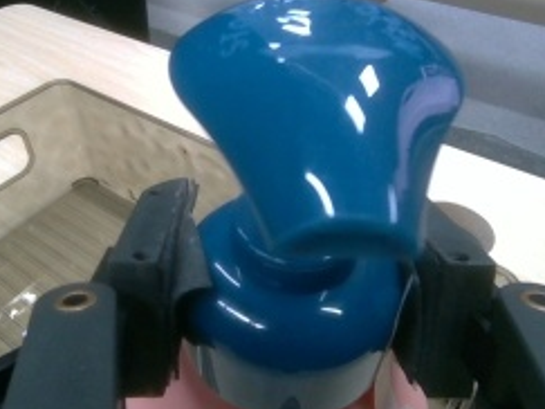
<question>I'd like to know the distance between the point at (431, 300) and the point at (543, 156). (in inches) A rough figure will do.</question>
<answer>67 inches.</answer>
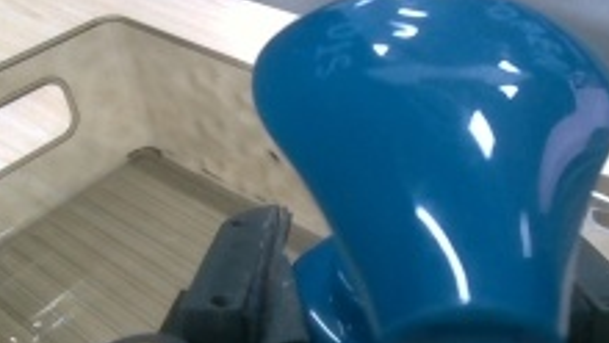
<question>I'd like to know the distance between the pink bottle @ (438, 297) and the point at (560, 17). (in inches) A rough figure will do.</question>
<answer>86 inches.</answer>
